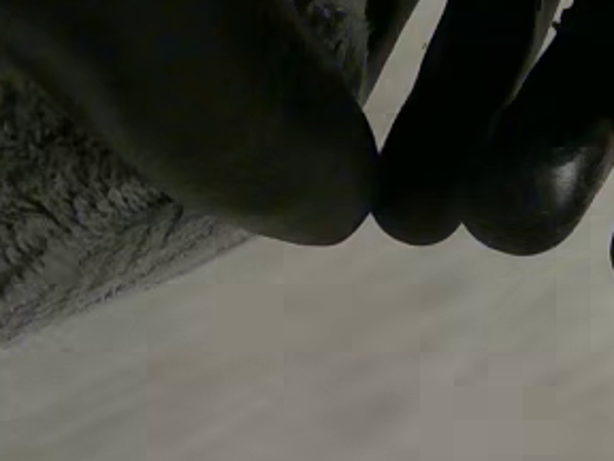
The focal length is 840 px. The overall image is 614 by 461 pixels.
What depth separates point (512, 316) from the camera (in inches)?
20.94

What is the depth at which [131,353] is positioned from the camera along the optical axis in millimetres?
548

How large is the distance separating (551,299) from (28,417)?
0.340 m

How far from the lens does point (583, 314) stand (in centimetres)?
52.8

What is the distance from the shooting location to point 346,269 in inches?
21.79

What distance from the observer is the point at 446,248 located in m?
0.553

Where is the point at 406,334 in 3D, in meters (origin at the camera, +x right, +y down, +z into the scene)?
(0.064, 0.067, 0.535)

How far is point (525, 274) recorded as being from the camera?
541 millimetres

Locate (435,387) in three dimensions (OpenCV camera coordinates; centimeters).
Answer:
(8.2, 9.9, 52.1)

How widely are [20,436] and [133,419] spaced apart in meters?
0.070

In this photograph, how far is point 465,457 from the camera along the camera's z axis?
505 millimetres

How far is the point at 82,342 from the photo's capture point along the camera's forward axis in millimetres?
554

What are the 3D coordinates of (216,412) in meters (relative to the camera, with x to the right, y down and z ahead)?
(-0.056, 0.115, 0.530)

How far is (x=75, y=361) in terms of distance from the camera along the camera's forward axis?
0.550 meters

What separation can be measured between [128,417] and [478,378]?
0.221 metres
